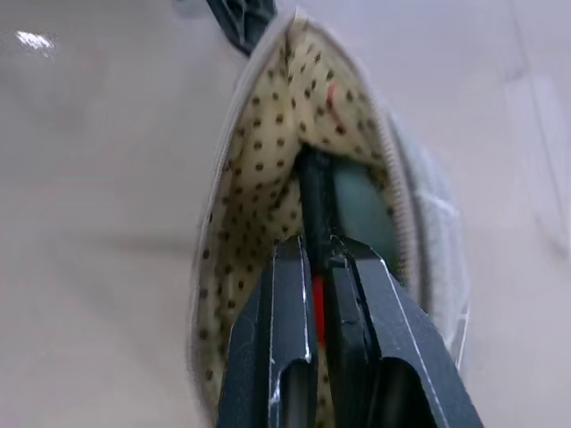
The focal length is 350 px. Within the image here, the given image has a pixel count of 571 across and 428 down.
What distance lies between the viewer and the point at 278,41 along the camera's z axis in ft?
0.43

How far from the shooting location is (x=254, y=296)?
0.230ft

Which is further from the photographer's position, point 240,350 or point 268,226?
point 268,226

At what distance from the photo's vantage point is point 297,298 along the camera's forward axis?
67 mm

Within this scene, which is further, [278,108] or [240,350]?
[278,108]

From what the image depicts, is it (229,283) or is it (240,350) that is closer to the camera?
(240,350)

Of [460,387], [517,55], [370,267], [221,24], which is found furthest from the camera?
[517,55]

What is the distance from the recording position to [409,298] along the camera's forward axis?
68mm

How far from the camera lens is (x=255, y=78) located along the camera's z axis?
13.7 cm

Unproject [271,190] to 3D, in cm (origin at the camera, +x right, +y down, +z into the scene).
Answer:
(-0.4, -1.0, 14.3)

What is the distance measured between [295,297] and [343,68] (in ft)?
0.28

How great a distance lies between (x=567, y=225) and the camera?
0.842 ft

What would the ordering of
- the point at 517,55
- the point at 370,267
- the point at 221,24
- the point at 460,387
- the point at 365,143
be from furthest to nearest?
1. the point at 517,55
2. the point at 221,24
3. the point at 365,143
4. the point at 370,267
5. the point at 460,387

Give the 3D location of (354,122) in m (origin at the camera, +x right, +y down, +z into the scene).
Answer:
(0.024, -0.030, 0.116)

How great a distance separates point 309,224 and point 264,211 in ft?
0.09

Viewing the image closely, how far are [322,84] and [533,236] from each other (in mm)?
211

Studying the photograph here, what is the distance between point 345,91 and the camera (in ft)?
0.38

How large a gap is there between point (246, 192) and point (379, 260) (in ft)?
0.24

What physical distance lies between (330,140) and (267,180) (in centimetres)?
3.0

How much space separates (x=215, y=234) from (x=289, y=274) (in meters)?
0.07

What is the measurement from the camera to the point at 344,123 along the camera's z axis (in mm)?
119

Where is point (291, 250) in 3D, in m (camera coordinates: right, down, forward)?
(0.002, 0.008, 0.083)

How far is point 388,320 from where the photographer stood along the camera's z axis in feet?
0.21
